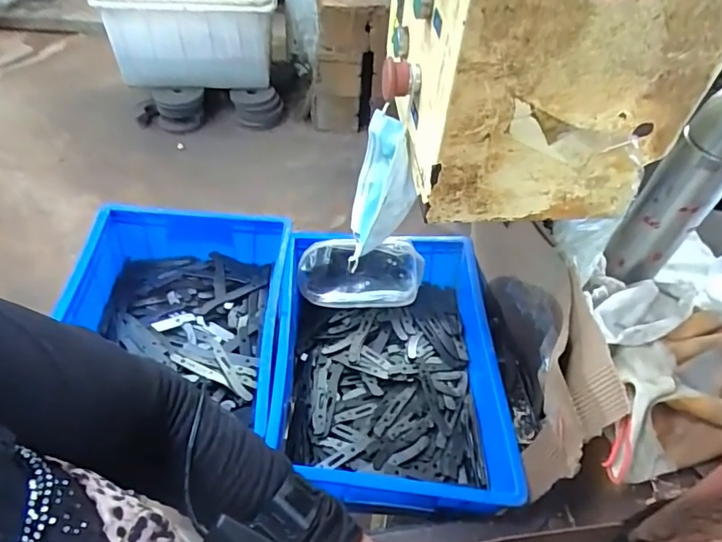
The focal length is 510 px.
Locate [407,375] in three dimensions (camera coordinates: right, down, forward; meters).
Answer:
(0.069, 0.153, 0.744)

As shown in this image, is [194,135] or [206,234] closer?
[206,234]

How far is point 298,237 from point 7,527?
64.9cm

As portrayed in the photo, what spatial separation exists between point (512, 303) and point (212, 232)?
1.636 ft

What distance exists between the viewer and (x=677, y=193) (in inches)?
20.46

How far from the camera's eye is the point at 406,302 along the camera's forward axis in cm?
84.0

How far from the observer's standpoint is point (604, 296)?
20.72 inches

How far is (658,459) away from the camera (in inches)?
17.84

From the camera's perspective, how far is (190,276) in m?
0.859

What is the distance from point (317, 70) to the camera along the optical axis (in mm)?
2117

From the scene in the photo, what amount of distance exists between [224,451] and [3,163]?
2275 mm

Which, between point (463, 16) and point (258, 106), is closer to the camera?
point (463, 16)

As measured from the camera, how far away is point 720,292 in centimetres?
54.8

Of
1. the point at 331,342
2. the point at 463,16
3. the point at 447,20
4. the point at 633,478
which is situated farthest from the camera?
the point at 331,342

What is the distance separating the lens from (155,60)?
6.667 feet

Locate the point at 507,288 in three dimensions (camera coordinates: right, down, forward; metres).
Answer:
(0.198, 0.023, 0.686)

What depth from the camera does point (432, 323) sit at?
2.672 feet

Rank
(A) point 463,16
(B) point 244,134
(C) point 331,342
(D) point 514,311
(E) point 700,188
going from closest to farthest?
(A) point 463,16 → (E) point 700,188 → (D) point 514,311 → (C) point 331,342 → (B) point 244,134

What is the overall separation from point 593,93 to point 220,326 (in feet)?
2.042

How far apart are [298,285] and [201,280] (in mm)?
171

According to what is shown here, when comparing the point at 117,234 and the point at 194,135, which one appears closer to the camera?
the point at 117,234

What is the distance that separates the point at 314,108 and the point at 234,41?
0.414 metres

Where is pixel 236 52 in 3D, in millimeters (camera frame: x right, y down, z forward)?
(-477, -834, 1933)
